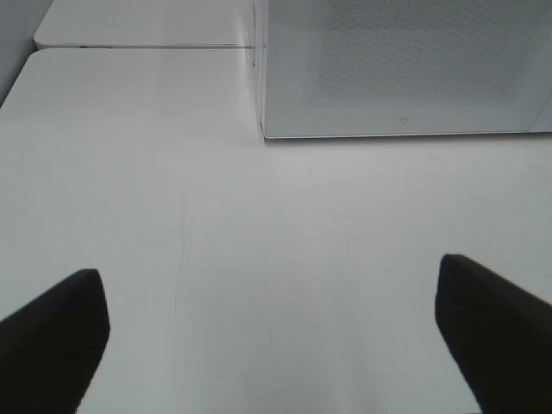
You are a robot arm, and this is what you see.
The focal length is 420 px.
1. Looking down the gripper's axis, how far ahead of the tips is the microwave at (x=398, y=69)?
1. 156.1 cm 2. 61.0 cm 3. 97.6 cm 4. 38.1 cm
4.
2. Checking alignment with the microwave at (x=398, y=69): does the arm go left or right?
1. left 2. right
2.
